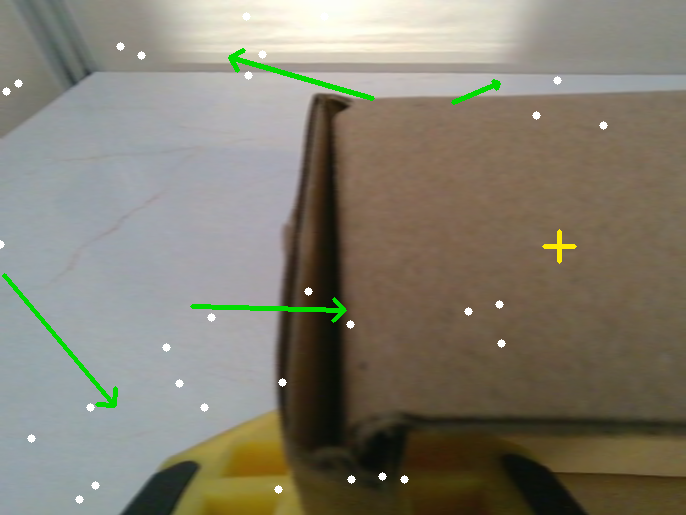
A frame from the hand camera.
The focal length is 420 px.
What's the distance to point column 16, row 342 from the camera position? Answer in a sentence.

I'd estimate 23.2 centimetres.

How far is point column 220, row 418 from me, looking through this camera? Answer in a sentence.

That's 19.3 centimetres.

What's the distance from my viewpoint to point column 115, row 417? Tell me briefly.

Somewhere near 19.7 centimetres.

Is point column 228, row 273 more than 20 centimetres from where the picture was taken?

Yes.

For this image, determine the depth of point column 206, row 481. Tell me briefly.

5.8 centimetres.

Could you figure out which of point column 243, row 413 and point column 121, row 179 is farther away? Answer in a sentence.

Point column 121, row 179 is further away.

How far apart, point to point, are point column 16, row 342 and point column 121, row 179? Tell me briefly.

15.3 centimetres

